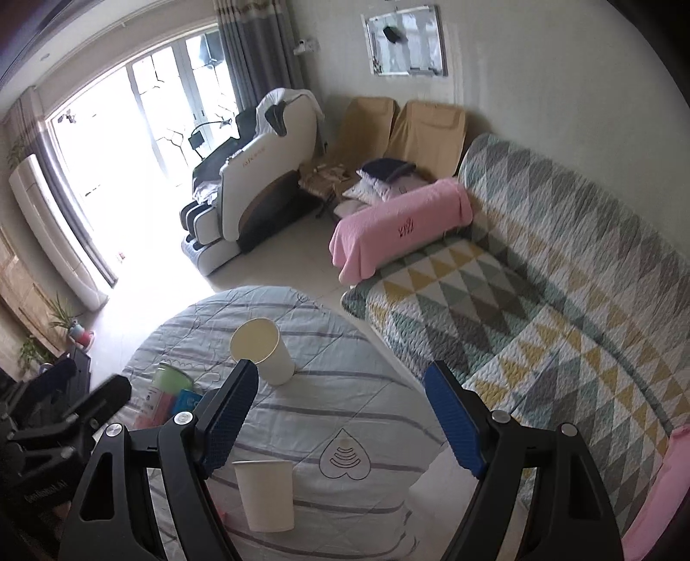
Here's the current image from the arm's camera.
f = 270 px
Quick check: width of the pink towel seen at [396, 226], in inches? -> 8.2 in
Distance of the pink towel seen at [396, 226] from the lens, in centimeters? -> 91.8 cm
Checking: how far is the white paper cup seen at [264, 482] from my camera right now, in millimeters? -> 230 mm
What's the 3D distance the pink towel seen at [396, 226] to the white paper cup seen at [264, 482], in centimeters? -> 87.1 cm
